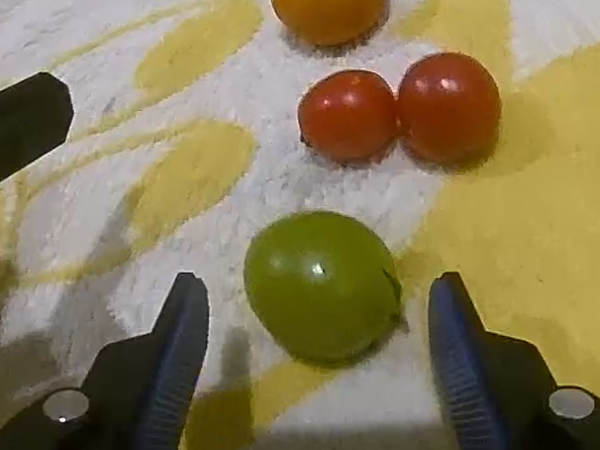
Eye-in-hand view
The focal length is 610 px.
How about the green fruit, does it exceed 0.02 m across? (yes/no) Answer: Yes.
